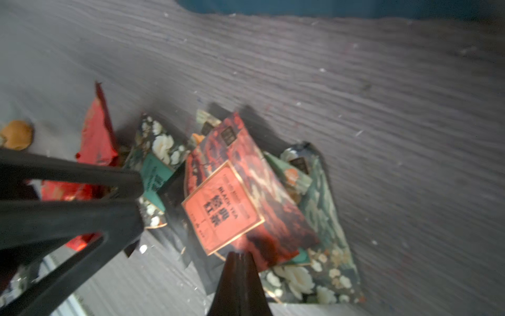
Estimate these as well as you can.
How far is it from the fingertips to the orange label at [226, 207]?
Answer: 2.8 cm
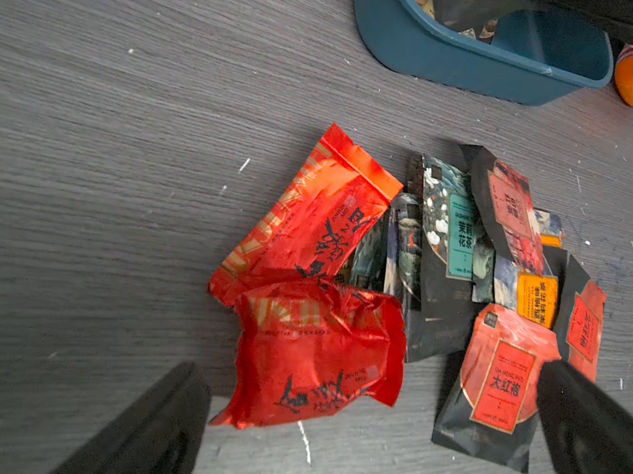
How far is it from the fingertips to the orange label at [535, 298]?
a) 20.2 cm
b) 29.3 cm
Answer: a
